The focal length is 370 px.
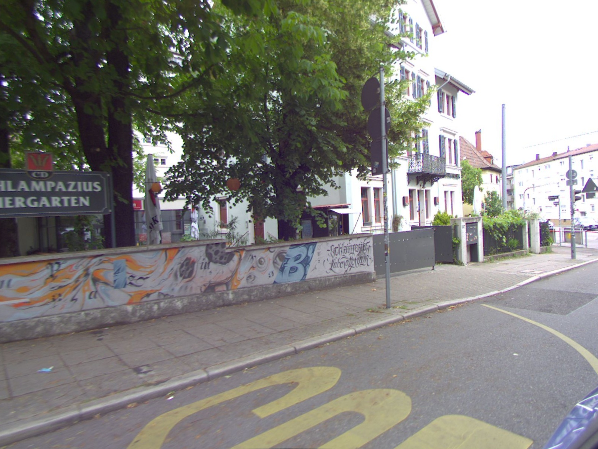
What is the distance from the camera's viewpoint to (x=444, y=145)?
2448 centimetres

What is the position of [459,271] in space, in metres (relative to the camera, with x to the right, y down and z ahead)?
(4.94, 1.38, 11.51)

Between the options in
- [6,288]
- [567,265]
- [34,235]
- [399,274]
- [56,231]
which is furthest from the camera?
[34,235]

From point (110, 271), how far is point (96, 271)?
0.61 ft

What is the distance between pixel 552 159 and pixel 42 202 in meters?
91.4

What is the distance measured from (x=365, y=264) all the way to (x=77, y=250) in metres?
6.45

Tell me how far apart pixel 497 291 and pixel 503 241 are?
792 centimetres

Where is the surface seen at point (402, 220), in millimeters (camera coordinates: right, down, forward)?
(5399, -188, 19451)

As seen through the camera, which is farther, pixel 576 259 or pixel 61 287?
pixel 576 259

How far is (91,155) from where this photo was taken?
257 inches

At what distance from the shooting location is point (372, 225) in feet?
56.9

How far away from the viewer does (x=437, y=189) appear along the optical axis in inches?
919

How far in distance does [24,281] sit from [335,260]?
235 inches

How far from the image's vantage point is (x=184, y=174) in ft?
32.8

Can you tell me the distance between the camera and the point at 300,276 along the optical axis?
317 inches

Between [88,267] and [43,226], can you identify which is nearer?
[88,267]

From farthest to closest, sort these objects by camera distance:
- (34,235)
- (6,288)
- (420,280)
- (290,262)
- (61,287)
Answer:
(34,235)
(420,280)
(290,262)
(61,287)
(6,288)

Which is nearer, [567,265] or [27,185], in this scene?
[27,185]

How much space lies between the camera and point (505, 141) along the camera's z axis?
24737 millimetres

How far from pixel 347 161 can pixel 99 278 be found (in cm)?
660

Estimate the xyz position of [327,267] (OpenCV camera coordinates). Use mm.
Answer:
(664, 961, 8597)

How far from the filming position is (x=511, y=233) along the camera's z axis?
16.3m

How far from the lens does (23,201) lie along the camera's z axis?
515 cm
